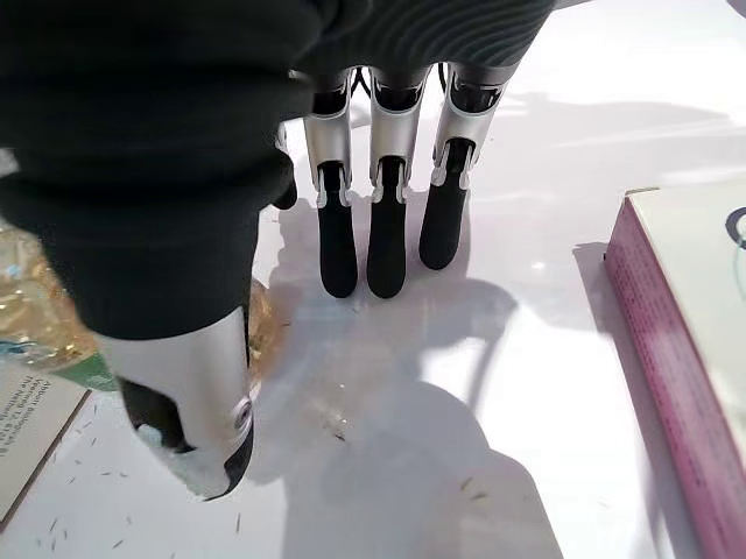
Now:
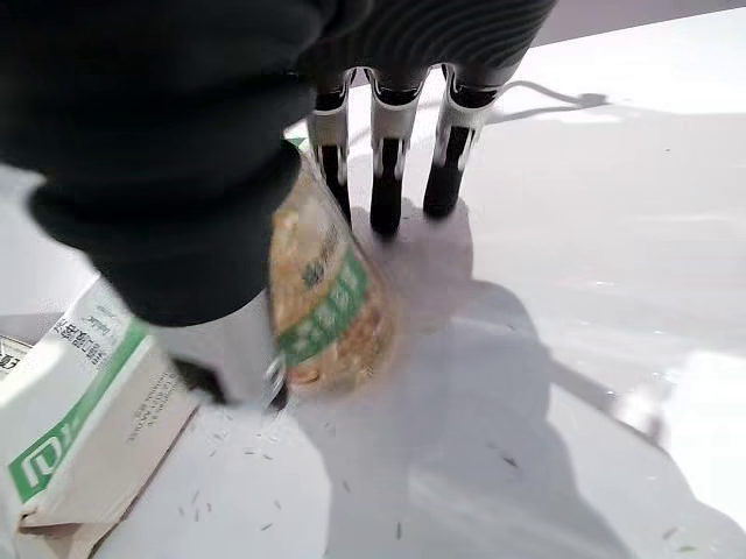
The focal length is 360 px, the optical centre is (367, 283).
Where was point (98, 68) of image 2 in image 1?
on the gripper
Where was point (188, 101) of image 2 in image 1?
on the gripper
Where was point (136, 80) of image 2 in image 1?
on the gripper
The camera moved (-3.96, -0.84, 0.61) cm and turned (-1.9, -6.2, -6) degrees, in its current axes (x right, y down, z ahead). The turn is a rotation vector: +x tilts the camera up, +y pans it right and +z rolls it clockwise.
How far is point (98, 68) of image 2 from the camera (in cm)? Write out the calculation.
Match in image 1: it moves with the camera, so can't triangulate
Estimated depth: about 3.9 cm
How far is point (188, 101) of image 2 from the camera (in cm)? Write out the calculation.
Match in image 1: it moves with the camera, so can't triangulate
Estimated depth: about 4.3 cm
